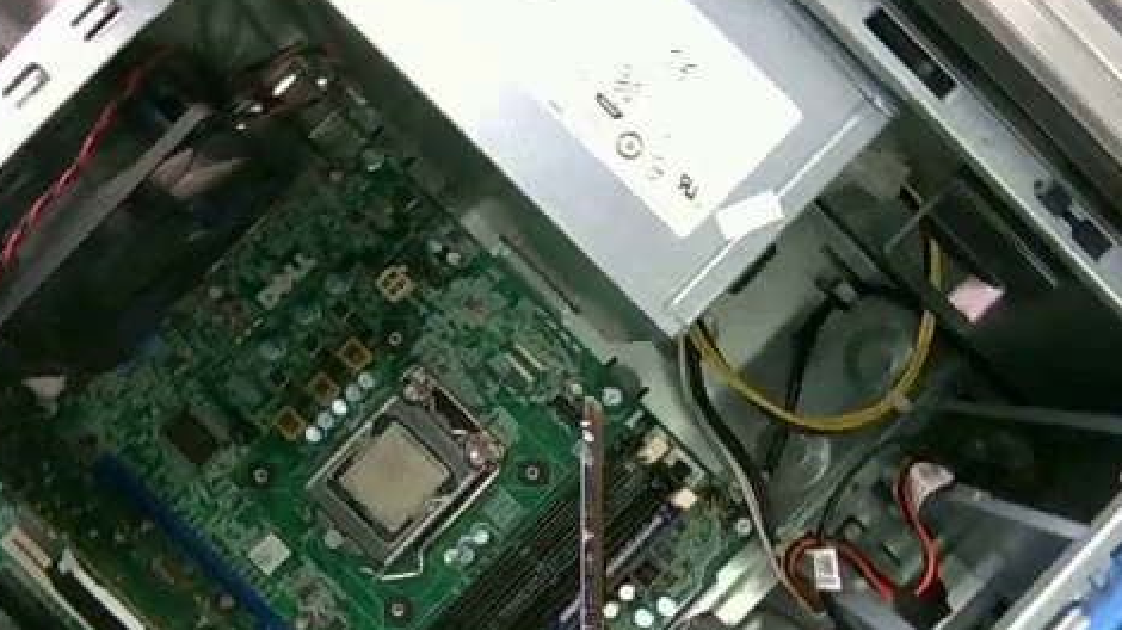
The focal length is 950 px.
How wide is the CPU socket from the gripper's point of view? No need to be exact.
66 millimetres or so.
The CPU socket is how far from the camera? No need to be exact.
Around 364 millimetres.
